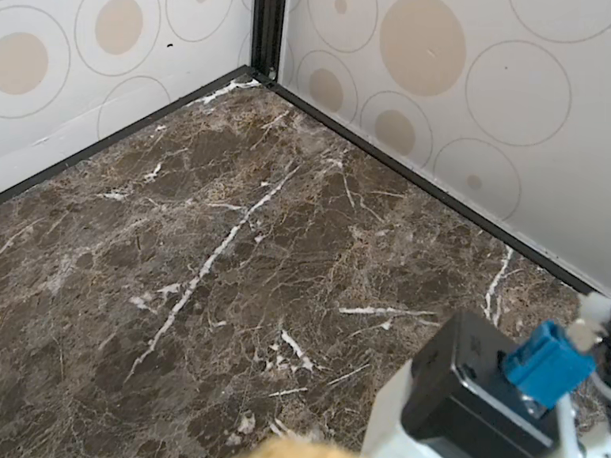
lens-to-surface at column 166, row 30 distance - 59.1 cm.
true distance the surface at column 166, row 30 to the surface at column 534, row 23 - 38.1 cm.
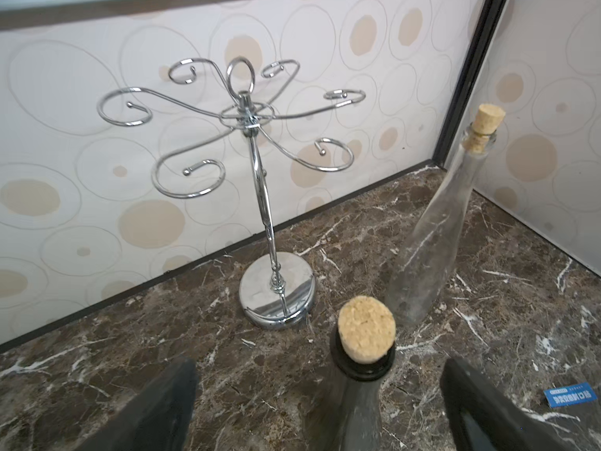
lens-to-surface at column 187, row 321 distance - 47.8 cm.
true distance the surface at column 509, row 112 to the surface at column 196, row 442 - 83.9 cm.
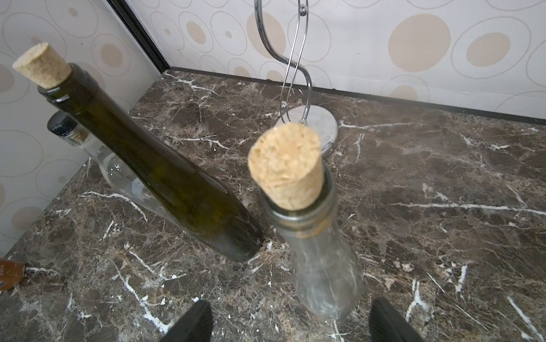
lens-to-surface at column 75, row 317 distance - 44.1 cm.
true distance the surface at column 439, row 204 to the surface at column 205, row 163 - 47.3 cm.
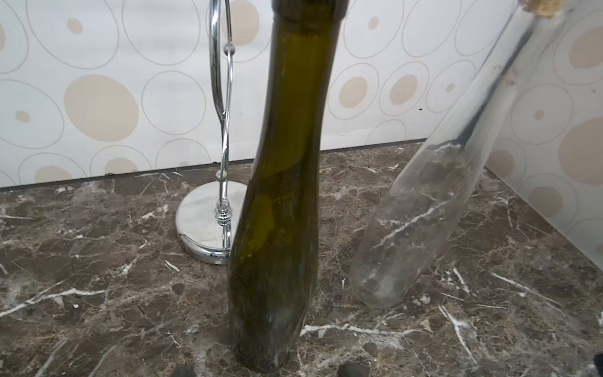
lens-to-surface at column 241, row 344 distance - 27.1 cm.
true distance the surface at column 433, row 137 to the surface at column 122, row 98 - 43.9 cm.
